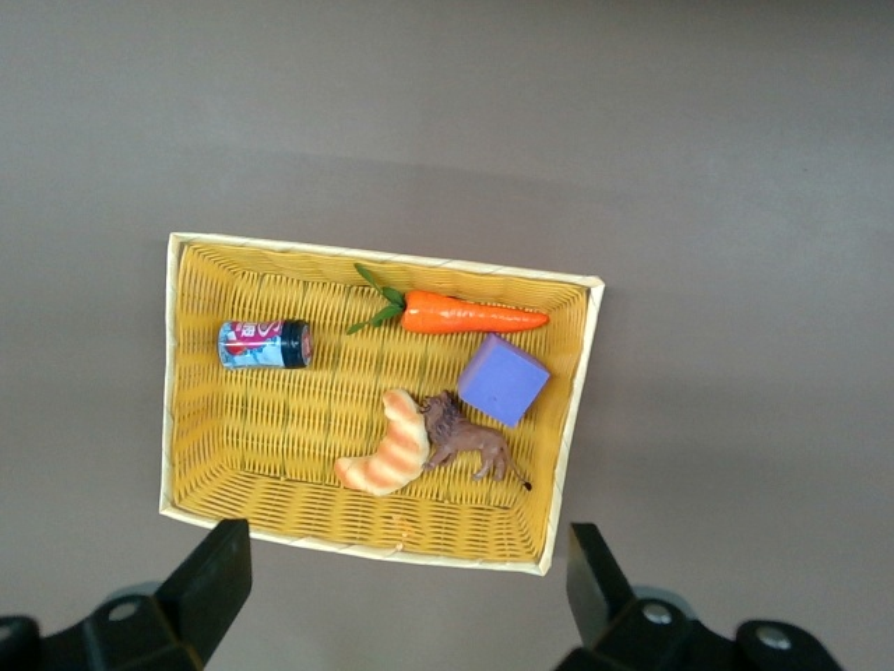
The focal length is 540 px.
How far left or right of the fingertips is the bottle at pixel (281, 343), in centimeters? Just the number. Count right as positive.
-14.4
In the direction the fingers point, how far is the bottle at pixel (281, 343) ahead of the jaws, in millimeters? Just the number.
346
